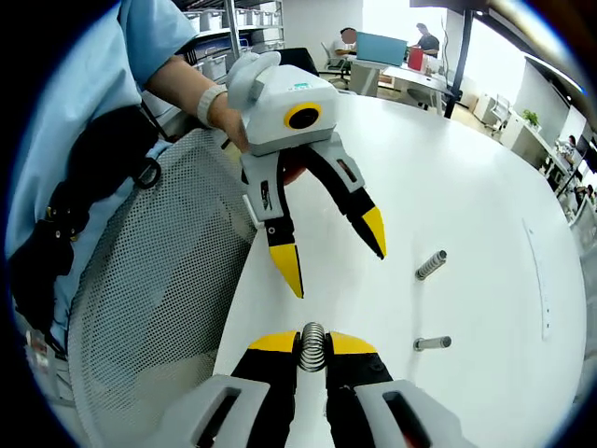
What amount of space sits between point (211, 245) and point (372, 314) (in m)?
0.219

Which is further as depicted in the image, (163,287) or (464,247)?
(464,247)

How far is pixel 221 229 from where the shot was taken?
254mm

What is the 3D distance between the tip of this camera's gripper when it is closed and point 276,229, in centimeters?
8.1

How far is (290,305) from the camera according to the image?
8.55 inches

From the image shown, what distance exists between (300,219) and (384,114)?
1.503 ft

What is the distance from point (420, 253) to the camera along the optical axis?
24.2 centimetres

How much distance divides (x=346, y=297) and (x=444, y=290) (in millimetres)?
138

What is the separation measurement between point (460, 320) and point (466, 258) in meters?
0.100

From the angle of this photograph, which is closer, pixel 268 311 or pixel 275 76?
pixel 275 76

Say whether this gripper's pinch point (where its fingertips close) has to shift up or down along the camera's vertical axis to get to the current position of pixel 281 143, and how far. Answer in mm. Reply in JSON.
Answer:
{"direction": "up", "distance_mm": 136}

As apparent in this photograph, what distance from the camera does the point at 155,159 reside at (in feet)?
0.545

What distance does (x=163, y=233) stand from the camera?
18.8cm

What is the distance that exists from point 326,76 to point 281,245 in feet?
14.454

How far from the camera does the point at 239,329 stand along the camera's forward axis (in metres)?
0.203

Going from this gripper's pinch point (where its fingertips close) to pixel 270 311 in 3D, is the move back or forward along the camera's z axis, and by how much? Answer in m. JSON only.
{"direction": "forward", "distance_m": 0.088}

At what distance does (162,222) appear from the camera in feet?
0.611

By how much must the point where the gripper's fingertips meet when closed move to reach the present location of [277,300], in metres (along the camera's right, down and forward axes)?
(-0.038, 0.012, 0.096)

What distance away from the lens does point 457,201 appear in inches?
11.42

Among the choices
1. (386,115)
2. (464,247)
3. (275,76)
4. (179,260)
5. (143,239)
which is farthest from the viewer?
(386,115)

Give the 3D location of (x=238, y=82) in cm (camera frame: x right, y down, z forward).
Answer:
(-4.5, -10.2, 9.5)

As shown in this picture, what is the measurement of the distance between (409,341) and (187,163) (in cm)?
34.1

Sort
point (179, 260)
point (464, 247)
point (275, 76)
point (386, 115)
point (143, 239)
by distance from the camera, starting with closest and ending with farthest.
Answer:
point (275, 76) < point (143, 239) < point (179, 260) < point (464, 247) < point (386, 115)

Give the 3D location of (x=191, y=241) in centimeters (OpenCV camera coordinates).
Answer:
(-14.4, 0.5, 21.8)

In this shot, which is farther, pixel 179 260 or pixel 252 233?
pixel 252 233

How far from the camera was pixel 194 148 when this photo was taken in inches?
7.92

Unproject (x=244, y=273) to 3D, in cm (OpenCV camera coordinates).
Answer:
(-7.8, 4.6, 24.0)
